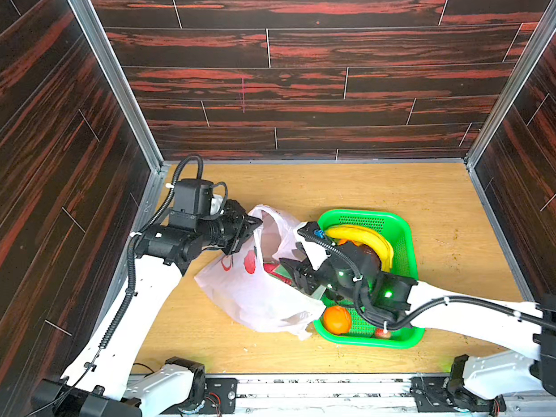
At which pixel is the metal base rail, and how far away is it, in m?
(272, 403), 0.754 m
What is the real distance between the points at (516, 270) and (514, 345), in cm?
66.2
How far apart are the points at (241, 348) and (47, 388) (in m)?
0.495
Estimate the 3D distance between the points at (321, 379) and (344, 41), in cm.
86.2
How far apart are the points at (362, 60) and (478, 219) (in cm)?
64.3
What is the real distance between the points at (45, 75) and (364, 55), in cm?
77.6
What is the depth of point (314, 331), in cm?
76.9
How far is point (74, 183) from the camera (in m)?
0.814
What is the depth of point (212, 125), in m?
1.116
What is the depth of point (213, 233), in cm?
61.1
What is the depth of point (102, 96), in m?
0.939
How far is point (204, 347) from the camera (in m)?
0.825
